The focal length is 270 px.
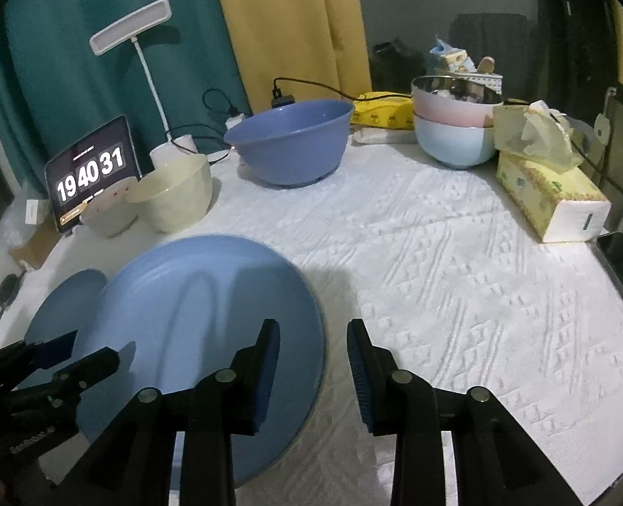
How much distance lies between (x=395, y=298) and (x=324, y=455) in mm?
114

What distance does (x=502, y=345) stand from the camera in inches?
5.07

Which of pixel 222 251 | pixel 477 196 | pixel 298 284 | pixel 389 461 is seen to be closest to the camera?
pixel 389 461

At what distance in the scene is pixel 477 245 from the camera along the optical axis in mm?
192

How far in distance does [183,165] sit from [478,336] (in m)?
0.39

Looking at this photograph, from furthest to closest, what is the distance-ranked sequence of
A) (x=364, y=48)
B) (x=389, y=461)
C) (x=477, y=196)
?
(x=364, y=48) > (x=477, y=196) > (x=389, y=461)

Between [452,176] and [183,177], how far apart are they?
1.176 ft

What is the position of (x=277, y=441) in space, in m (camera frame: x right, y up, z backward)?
(-0.016, -0.090, -0.103)

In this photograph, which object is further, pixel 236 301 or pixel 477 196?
pixel 477 196

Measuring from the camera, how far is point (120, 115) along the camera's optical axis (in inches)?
15.19

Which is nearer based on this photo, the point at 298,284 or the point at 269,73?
the point at 298,284

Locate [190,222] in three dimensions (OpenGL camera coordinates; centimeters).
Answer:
(-14.9, 3.8, -29.9)

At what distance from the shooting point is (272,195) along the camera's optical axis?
32.0 centimetres

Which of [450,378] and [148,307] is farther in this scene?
[148,307]

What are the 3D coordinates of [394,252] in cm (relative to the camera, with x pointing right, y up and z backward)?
(6.8, 0.1, -21.0)

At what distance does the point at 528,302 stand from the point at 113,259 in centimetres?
45.6

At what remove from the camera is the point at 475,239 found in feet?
0.65

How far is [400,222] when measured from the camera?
23.5cm

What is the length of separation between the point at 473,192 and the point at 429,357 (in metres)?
0.20

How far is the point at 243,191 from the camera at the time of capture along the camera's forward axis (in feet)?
1.12

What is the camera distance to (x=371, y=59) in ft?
1.81

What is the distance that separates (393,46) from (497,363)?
73.3cm

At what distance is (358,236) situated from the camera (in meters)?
0.23
